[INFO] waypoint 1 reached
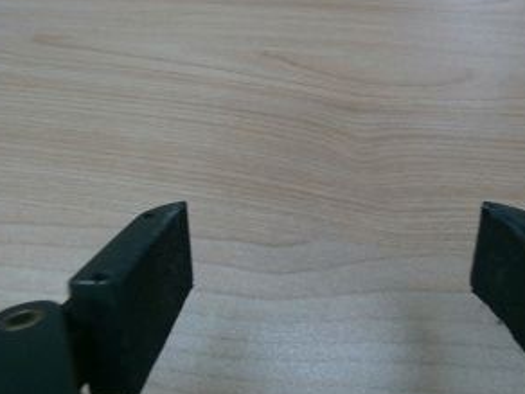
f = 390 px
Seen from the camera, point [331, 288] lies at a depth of 12.3 centimeters.
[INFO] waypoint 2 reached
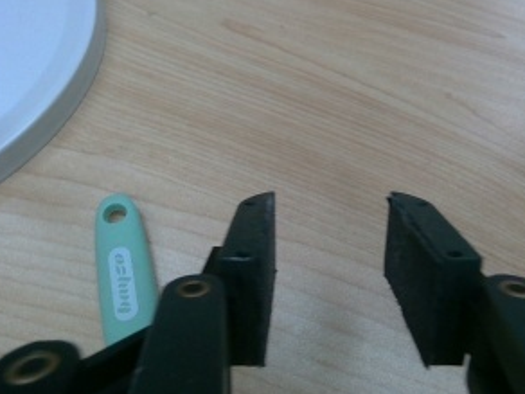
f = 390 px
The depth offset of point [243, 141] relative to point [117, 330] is 4.2 centimeters.
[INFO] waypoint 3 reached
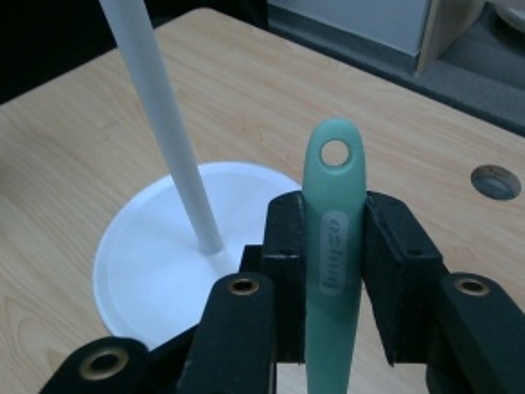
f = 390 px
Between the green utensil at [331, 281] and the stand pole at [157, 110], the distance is 16.2 centimeters.
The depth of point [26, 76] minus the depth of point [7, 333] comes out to 107.3 centimeters.
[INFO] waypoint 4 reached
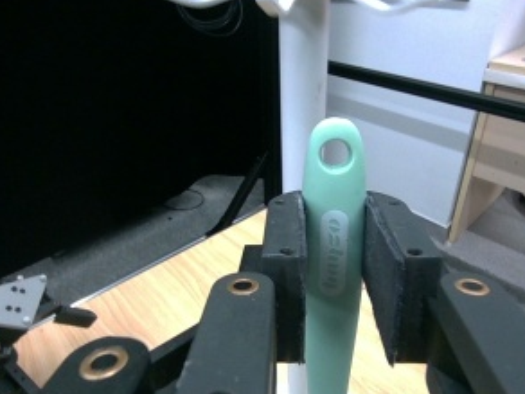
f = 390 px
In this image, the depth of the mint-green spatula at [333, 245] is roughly 10.6 centimeters.
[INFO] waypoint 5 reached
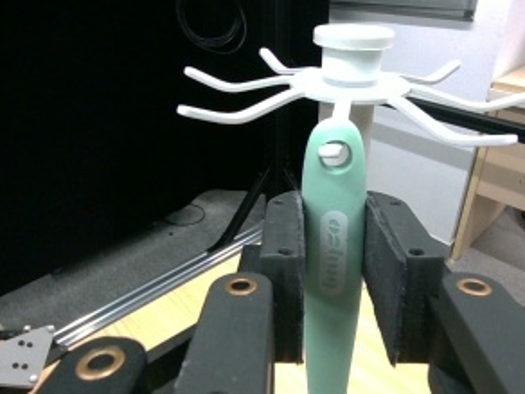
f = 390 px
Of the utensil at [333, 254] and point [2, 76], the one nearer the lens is the utensil at [333, 254].
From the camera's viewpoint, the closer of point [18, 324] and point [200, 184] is point [18, 324].
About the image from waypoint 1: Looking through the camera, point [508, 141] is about 14.7 centimeters away.
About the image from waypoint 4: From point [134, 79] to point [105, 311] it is 106.1 centimeters.
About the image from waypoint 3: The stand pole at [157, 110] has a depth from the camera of 22.9 centimeters.
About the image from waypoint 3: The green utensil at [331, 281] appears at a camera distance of 10.8 centimeters.
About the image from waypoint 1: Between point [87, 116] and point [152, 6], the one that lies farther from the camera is point [152, 6].
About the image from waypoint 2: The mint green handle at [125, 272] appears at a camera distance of 13.1 centimeters.
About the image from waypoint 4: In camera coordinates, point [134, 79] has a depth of 142.4 centimeters.
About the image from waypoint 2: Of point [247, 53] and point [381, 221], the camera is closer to point [381, 221].
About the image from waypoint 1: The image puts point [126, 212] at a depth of 14.5 centimeters.
